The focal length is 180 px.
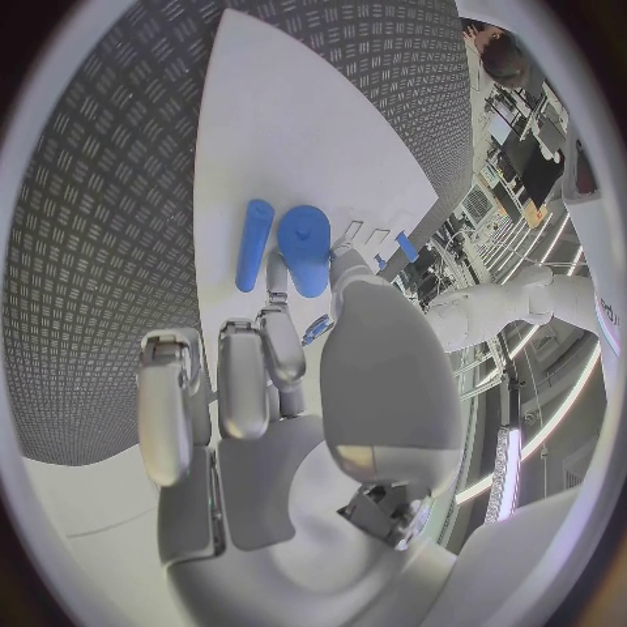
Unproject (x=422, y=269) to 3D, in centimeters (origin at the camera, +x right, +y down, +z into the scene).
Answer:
(114.0, -34.2, 151.7)

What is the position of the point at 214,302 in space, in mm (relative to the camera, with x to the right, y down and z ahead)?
(-72, -7, 128)

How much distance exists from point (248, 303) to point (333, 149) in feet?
0.401

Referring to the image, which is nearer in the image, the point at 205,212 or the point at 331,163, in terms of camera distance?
the point at 205,212

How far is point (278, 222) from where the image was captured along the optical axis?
10.9cm

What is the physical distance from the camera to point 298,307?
24.6 centimetres

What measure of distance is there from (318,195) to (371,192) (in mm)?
63

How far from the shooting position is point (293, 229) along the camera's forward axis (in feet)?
0.353

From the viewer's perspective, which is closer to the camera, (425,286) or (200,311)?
(200,311)

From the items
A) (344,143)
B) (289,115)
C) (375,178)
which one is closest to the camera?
(289,115)

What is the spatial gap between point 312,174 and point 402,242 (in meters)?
0.219

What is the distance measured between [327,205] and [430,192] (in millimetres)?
238

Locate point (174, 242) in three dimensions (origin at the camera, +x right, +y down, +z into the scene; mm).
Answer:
(-71, -30, 76)

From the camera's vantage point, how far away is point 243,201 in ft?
0.271

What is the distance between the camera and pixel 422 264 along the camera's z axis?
1514 millimetres

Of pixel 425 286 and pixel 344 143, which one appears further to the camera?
pixel 425 286

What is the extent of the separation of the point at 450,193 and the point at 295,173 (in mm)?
440

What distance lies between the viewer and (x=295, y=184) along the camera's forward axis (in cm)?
9.3

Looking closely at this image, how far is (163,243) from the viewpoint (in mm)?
72

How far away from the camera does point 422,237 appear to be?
1.452ft

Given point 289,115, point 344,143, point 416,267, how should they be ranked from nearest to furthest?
point 289,115 → point 344,143 → point 416,267

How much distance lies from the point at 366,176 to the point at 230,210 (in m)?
0.104

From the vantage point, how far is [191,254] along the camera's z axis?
0.089 meters
